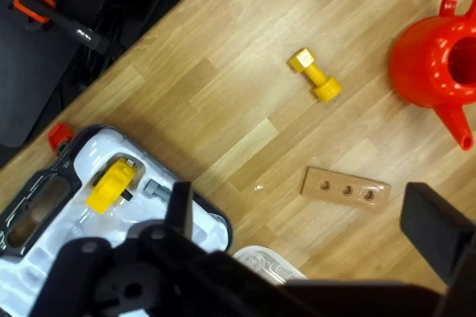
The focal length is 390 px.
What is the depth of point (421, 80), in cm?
44.0
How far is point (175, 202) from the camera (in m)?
0.138
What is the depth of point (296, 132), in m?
0.497
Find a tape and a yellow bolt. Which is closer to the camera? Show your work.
Tape: at (110, 185), depth ≈ 42.1 cm
Yellow bolt: at (316, 75), depth ≈ 46.6 cm
Depths: 42.1 < 46.6
Answer: tape
